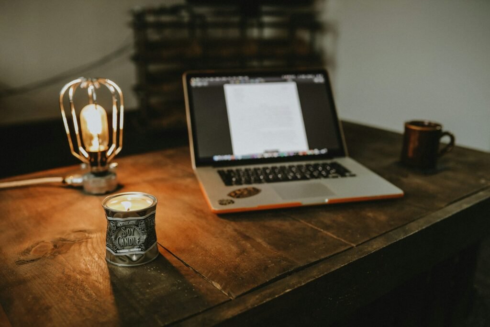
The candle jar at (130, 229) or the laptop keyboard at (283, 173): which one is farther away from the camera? The laptop keyboard
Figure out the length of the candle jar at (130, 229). ~10.3 cm
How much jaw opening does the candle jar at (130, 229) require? ~6.6 cm
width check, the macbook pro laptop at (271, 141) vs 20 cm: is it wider Yep
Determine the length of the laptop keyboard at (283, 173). ~25.5 cm
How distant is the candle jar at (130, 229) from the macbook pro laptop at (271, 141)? ~43.6 cm
